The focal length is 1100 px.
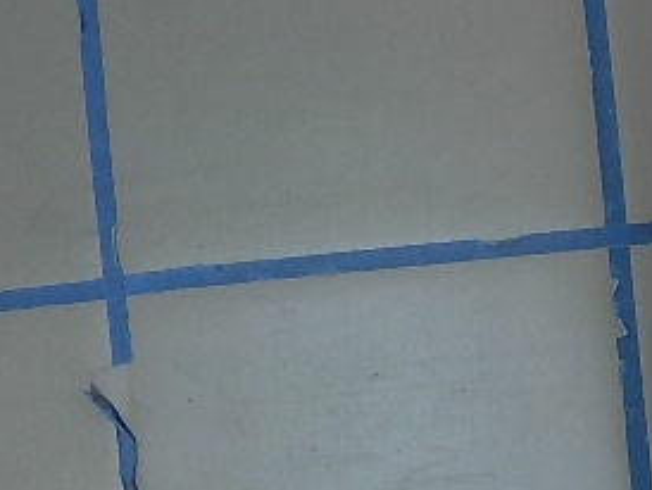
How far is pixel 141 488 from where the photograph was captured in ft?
1.825

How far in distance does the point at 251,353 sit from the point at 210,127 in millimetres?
109

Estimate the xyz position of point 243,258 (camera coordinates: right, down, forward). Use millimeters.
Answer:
(-38, 6, 537)

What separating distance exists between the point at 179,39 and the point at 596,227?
216 millimetres

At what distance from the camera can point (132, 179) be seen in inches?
21.51

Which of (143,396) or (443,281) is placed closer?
(443,281)

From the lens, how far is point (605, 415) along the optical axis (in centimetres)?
50.5

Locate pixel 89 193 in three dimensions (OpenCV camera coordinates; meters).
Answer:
(-0.112, -0.025, 0.551)

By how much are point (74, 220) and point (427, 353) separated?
18.0cm

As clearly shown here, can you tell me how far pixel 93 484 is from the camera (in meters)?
0.561

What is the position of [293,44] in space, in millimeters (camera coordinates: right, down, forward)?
(-15, -95, 524)

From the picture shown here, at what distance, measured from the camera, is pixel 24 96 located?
0.555m

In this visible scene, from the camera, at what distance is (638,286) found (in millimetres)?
497

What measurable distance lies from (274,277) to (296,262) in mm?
12

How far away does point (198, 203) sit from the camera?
1.772 ft

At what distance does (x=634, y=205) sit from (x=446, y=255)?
0.297 feet

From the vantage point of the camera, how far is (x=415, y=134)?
0.515 m

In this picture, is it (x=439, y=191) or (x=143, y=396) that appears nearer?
(x=439, y=191)

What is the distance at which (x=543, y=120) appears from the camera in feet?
1.643

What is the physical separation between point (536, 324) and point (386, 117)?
0.119 m
